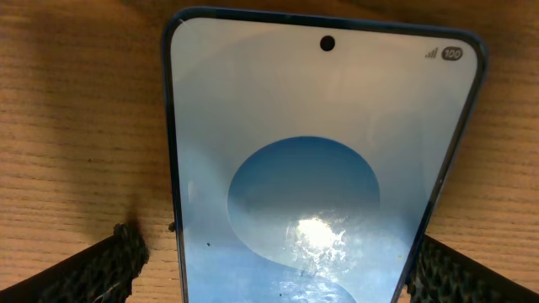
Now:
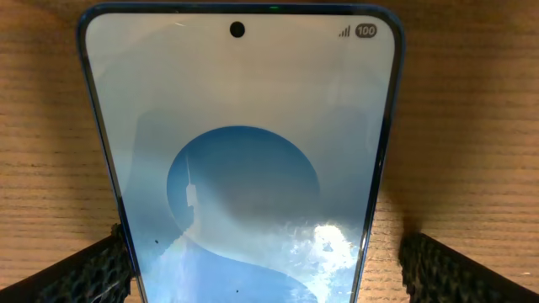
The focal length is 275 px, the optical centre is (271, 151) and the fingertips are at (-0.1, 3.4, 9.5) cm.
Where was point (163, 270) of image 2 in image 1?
[210, 271]
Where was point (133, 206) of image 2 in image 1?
[191, 206]
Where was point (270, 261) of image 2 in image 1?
[318, 267]
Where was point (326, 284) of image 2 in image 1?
[368, 290]
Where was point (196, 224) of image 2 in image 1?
[251, 228]
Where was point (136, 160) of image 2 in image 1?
[202, 162]
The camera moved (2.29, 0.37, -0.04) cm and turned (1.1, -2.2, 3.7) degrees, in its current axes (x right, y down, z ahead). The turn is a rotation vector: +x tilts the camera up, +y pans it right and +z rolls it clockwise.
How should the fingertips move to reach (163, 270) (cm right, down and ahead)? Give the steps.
In image 1: (210, 271)
Lens distortion: small
With the camera's turn undone = (210, 271) rotated by (-1.1, 2.2, -3.7) degrees = (229, 280)
Disparity in x = 229 - 163 = 66 px
Pixels from centre = 229 - 271 = -42 px
Depth = (focal length * move right - pixels from centre * move ahead) / disparity = (275 * 2.29 - (-42) * (-0.04)) / 66 = (629.75 - 1.68) / 66 = 628.07 / 66 = 9.5 cm
Right of the camera = (x - centre x) * depth / focal length = (163 - 271) * 9.5 / 275 = -3.7 cm
Down from the camera = (y - centre y) * depth / focal length = (270 - 151) * 9.5 / 275 = 4.1 cm
Offset = (right, down, depth) - fingertips = (-3.7, 4.1, 9.5) - (-0.1, 3.4, 9.5) = (-3.6, 0.7, 0.0) cm
Between the fingers? maybe
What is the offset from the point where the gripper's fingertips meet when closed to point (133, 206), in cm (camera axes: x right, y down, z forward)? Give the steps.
In image 1: (191, 206)
Lens distortion: small
With the camera's turn undone = (191, 206) rotated by (-1.1, 2.2, -3.7) degrees = (206, 216)
Disparity in x = 206 - 133 = 73 px
Pixels from centre = 206 - 271 = -65 px
Depth = (focal length * move right - pixels from centre * move ahead) / disparity = (275 * 2.29 - (-65) * (-0.04)) / 73 = (629.75 - 2.6) / 73 = 627.15 / 73 = 8.6 cm
Right of the camera = (x - centre x) * depth / focal length = (133 - 271) * 8.6 / 275 = -4.3 cm
Down from the camera = (y - centre y) * depth / focal length = (206 - 151) * 8.6 / 275 = 1.7 cm
Offset = (right, down, depth) - fingertips = (-4.3, 1.7, 8.6) - (-0.1, 3.4, 9.5) = (-4.2, -1.7, -0.9) cm
Between the fingers? no
